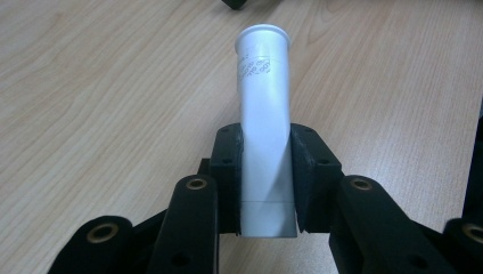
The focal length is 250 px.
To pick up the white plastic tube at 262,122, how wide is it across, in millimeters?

18 mm

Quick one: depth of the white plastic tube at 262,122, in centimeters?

9.6 cm

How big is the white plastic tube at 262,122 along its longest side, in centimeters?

8.5 cm

